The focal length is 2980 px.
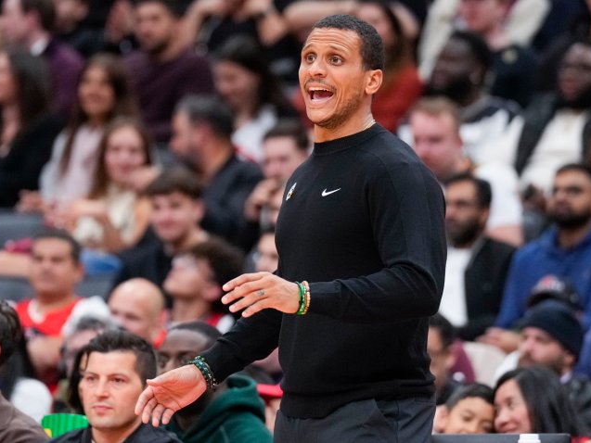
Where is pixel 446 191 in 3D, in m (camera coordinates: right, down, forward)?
(0.88, -0.18, 17.39)

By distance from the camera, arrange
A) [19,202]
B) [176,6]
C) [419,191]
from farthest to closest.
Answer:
[176,6] → [19,202] → [419,191]

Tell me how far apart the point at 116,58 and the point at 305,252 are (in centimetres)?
1380

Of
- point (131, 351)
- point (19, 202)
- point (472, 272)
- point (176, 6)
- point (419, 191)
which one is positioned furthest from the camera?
point (176, 6)

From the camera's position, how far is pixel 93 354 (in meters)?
10.9

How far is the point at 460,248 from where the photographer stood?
17.1m

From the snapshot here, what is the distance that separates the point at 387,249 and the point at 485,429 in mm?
4696

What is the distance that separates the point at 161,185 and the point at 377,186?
10269mm

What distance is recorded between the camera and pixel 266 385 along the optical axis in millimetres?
13219

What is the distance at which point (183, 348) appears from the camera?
39.9 feet

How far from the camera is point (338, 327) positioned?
7.79 metres

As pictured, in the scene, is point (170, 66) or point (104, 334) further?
point (170, 66)

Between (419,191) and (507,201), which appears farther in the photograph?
(507,201)

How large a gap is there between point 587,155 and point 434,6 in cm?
586

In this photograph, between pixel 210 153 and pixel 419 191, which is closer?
pixel 419 191

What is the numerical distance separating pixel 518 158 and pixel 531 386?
7809 millimetres

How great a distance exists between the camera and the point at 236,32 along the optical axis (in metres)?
24.0

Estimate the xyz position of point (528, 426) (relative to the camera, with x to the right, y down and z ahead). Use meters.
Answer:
(0.92, 0.81, 11.78)

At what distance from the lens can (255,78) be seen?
21.2m

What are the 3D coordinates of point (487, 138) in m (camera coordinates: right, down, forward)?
(1.28, -0.55, 19.90)

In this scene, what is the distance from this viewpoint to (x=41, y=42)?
22.9m

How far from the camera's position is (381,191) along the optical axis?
762 centimetres

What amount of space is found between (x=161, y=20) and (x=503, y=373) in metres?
10.3
